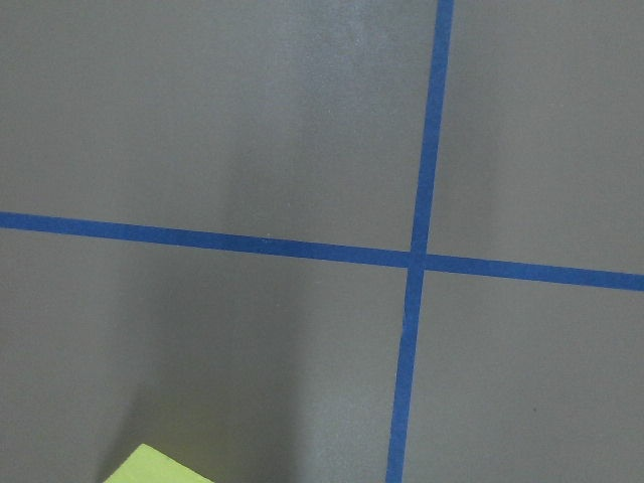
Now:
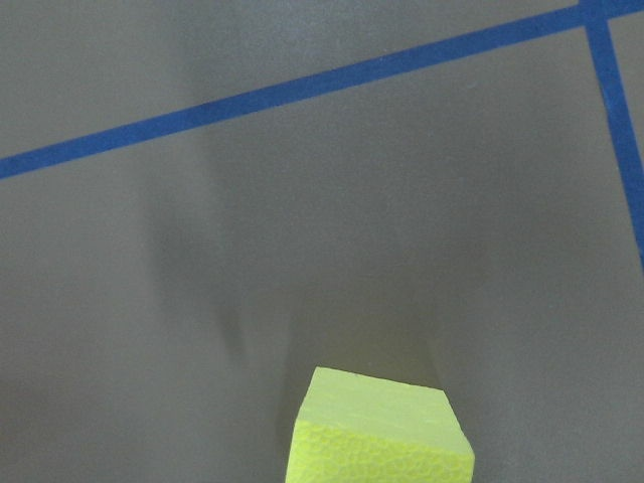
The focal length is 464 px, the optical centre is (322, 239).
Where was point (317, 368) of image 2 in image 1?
[142, 445]
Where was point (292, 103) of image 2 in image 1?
[189, 247]
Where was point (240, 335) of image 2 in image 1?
[94, 400]
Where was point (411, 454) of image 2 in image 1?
out of view
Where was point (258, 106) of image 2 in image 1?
[164, 240]
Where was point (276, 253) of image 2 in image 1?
[141, 349]
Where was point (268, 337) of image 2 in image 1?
[113, 409]
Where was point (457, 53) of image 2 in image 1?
[315, 255]
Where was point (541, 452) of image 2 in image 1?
out of view
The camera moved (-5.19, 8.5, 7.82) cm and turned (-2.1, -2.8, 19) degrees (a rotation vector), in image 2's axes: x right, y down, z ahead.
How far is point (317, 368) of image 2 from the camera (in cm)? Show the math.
Same point in image 1: (142, 445)
Lens distortion: small
With the camera's turn undone = (142, 445) rotated by (2.1, 2.8, -19) degrees = (241, 465)
Parallax in y = 465 - 368 = 97 px
Pixels from centre = 465 - 239 = 226 px
Depth = (focal length * move down - pixels from centre * move ahead) / parallax = (464 * 8.5 - 226 * 7.82) / 97 = (3944 - 1767.32) / 97 = 2176.68 / 97 = 22.4 cm
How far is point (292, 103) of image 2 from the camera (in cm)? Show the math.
Same point in image 1: (189, 247)
Lens distortion: small
With the camera's turn undone = (189, 247) rotated by (2.1, 2.8, -19) degrees = (220, 269)
Parallax in y = 269 - 103 = 166 px
Pixels from centre = 269 - 239 = 30 px
Depth = (focal length * move down - pixels from centre * move ahead) / parallax = (464 * 8.5 - 30 * 7.82) / 166 = (3944 - 234.6) / 166 = 3709.4 / 166 = 22.3 cm
